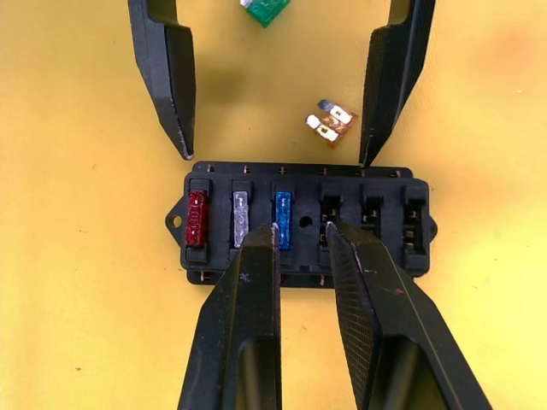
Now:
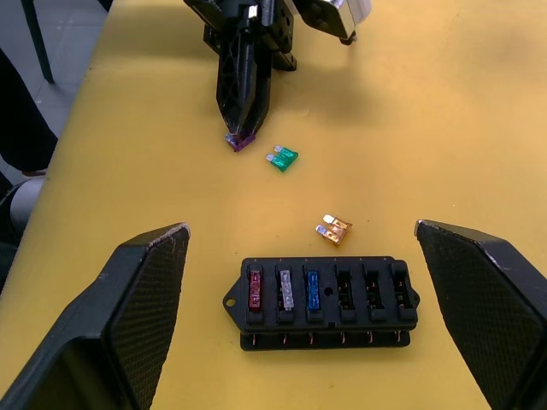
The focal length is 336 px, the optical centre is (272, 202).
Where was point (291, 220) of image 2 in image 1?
[270, 106]
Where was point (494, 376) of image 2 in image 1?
on the gripper
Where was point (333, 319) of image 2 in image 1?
[307, 262]
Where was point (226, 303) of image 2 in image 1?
[173, 222]
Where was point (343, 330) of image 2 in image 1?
[321, 274]
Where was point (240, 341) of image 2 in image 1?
[187, 273]
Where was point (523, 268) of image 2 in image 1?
on the gripper
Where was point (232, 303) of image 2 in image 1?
[178, 223]
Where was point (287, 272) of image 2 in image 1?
[244, 193]
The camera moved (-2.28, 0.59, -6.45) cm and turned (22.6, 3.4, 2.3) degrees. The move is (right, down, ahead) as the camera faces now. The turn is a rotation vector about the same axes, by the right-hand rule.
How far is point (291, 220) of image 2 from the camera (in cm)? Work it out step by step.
In image 1: (270, 106)
Lens distortion: small
With the camera's turn undone = (270, 106) rotated by (-22.6, -3.4, -2.3) degrees = (249, 242)
Disparity in x = 249 − 291 = -42 px
Pixels from centre = 249 − 272 = -23 px
Depth = (focal length × move right − pixels from centre × move ahead) / disparity = (336 × (-2.28) − (-23) × (-6.45)) / (-42) = (-766.08 − 148.35) / (-42) = -914.43 / (-42) = 21.8 cm
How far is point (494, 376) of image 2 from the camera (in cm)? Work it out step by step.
In image 1: it moves with the camera, so can't triangulate
Depth by eye ≈ 6.9 cm
